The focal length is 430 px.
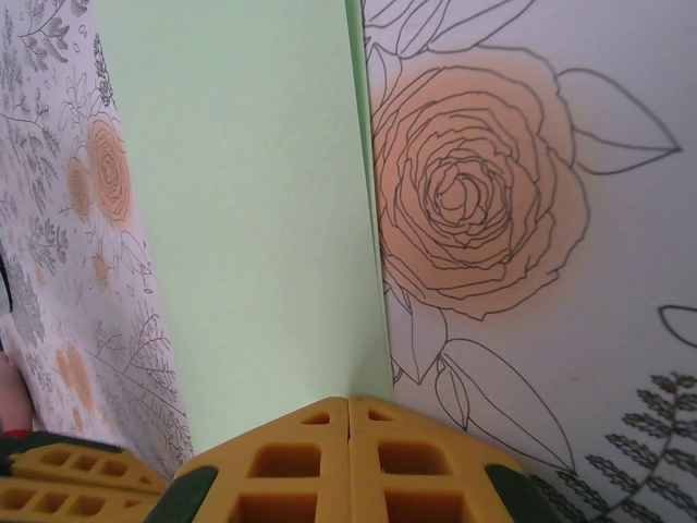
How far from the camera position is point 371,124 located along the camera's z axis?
72mm

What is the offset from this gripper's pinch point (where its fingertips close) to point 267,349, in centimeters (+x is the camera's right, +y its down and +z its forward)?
(-2.1, -1.2, 1.5)

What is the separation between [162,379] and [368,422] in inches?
4.79

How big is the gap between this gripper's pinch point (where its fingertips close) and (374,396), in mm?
10

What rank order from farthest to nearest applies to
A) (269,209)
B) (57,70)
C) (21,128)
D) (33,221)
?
(33,221), (21,128), (57,70), (269,209)

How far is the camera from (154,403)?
0.184 meters

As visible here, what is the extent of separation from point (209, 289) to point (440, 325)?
73 millimetres

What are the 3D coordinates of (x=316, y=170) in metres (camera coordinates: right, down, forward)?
(-0.006, -0.017, 0.081)

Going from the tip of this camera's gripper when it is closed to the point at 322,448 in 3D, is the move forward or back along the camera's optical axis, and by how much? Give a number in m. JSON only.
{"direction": "back", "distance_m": 0.024}

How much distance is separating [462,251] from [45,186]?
0.776 feet

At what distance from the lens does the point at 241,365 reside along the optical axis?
0.120 metres

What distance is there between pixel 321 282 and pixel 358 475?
0.038 metres

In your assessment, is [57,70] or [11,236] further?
[11,236]

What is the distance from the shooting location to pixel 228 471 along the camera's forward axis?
0.206 feet

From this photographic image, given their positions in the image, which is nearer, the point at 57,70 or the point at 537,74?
the point at 537,74

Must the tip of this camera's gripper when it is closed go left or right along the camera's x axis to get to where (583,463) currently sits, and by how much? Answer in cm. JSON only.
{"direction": "right", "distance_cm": 3.3}

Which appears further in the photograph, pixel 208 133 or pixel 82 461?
pixel 82 461

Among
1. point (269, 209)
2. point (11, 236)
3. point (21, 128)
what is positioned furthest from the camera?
point (11, 236)

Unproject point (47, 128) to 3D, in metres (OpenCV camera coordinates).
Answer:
(-0.139, -0.061, 0.196)

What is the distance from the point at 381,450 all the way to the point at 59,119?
0.193 metres

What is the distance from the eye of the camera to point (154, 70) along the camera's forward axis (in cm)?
11.3

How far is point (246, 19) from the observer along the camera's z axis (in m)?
0.085

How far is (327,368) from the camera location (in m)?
0.094

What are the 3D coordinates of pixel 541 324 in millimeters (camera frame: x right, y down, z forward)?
(27, 9, 60)

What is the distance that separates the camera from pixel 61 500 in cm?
15.6

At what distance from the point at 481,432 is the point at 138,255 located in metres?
0.134

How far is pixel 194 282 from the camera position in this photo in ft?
0.414
